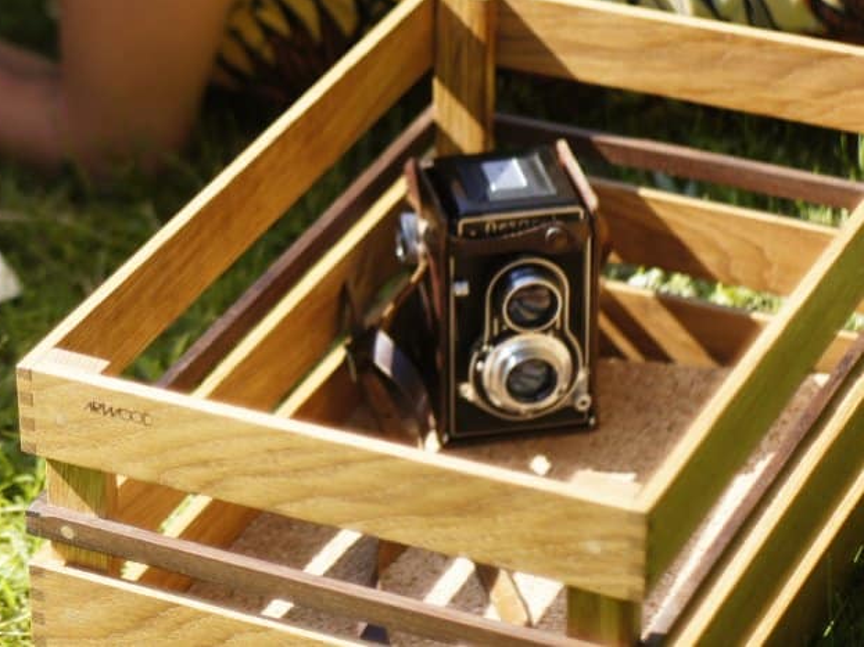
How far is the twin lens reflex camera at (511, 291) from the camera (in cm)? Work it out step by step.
Endpoints: (497, 154), (497, 436)
Real span ≈ 13.3 cm
Span in the image = 436 − 154 = 282 px
Focal length ≈ 4840 px
Depth = focal length × real span ÷ span in the image = 4840 × 13.3 ÷ 282 = 228.3 cm
